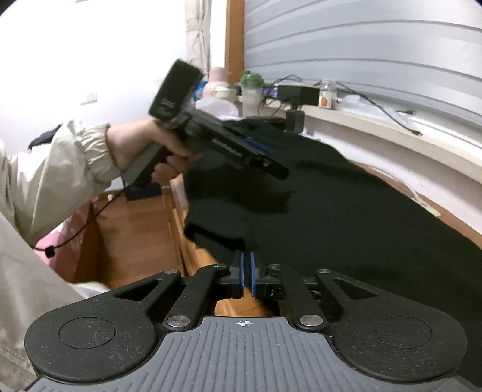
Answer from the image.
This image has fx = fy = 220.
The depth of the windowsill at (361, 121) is forty-two centimetres.
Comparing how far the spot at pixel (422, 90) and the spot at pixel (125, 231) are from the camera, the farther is the spot at pixel (125, 231).
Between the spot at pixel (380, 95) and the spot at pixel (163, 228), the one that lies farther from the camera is the spot at pixel (163, 228).
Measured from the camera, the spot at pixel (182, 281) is eight centimetres away.
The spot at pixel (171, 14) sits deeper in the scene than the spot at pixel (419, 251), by one hundred eight centimetres.
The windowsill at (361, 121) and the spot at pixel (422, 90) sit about eighteen centimetres from each other.
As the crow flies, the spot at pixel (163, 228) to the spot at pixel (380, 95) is one hundred fifty-three centimetres.
